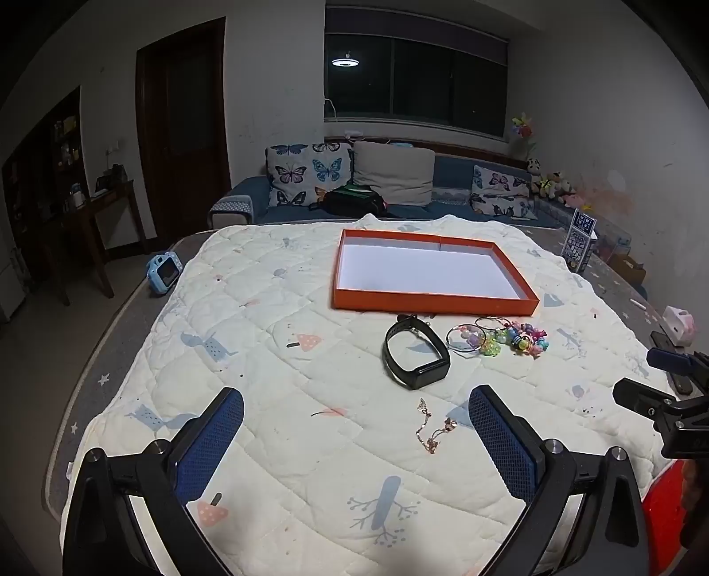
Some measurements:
[request] Which of the two, the point at (565, 313) or the point at (250, 527), is further from the camera?
[A] the point at (565, 313) [B] the point at (250, 527)
[reply] [A]
[request] So how far away from us is the point at (129, 370) in this picture?
[A] 25 centimeters [B] 14 centimeters
[reply] [A]
[request] So how far away from us is the point at (273, 148) in this picture?
[A] 311 centimeters [B] 594 centimeters [C] 163 centimeters [D] 85 centimeters
[reply] [C]
[request] How far from the camera would you say the point at (239, 310) is?
[A] 35 centimeters [B] 67 centimeters [C] 128 centimeters
[reply] [A]
[request] The point at (548, 391): more than 10 centimeters from the lens or not?
[A] Yes [B] No
[reply] [A]
[request] Is the separation between the point at (172, 462) and the camera under 10 centimeters?
[A] No [B] Yes
[reply] [B]
